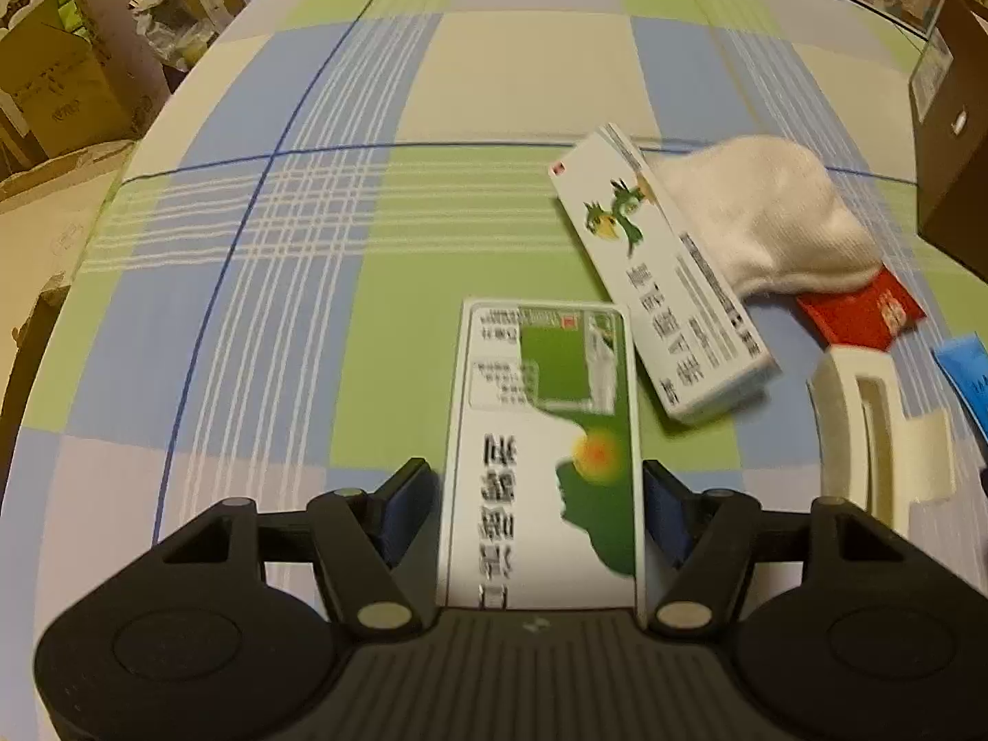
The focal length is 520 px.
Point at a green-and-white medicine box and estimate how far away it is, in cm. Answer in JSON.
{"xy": [543, 514], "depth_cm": 12.6}
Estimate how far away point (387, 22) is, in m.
0.331
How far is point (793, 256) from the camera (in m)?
0.184
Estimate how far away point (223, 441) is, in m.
0.170
